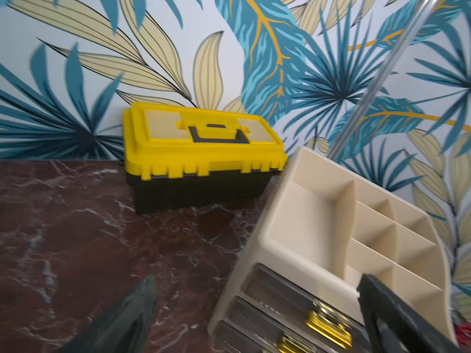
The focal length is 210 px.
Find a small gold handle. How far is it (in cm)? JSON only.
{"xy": [326, 321], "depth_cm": 21.1}
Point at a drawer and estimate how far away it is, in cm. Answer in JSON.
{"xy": [277, 296], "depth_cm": 22.1}
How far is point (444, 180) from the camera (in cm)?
64.9
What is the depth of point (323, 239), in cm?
26.4
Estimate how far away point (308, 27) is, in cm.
57.9
